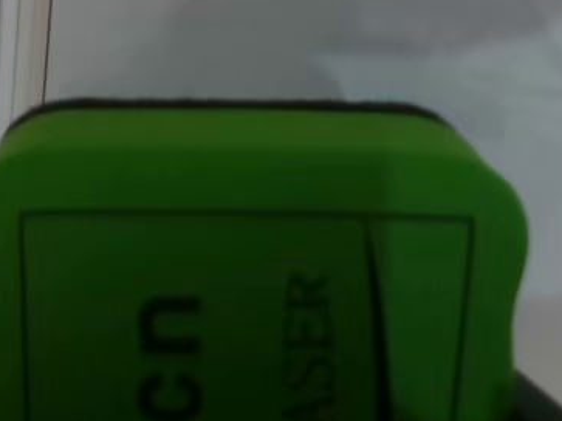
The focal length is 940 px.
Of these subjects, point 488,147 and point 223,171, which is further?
point 488,147

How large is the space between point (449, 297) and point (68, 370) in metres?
0.042

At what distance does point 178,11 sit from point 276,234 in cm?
11.2

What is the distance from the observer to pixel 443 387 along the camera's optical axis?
105 millimetres

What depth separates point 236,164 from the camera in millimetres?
97

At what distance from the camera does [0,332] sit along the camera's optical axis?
99 mm

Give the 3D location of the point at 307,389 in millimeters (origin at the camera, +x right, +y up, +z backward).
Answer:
(3, -20, -105)

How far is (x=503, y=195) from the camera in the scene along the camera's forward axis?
101 millimetres

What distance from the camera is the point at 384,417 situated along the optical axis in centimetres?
10.6

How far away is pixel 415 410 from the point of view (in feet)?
0.348

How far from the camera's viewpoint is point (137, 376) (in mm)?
102

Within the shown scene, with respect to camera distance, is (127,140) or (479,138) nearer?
(127,140)

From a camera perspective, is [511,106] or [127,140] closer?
[127,140]

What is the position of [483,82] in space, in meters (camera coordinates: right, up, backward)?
(0.043, 0.027, -0.203)

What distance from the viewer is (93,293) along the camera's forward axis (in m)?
0.099

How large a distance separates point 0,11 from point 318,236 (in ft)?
0.419

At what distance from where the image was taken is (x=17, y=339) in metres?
0.100

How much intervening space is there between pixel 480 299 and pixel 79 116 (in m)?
0.048

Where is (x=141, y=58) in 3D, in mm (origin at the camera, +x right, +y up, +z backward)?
(-30, 33, -202)

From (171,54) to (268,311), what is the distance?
0.366ft

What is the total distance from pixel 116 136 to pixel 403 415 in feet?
0.144
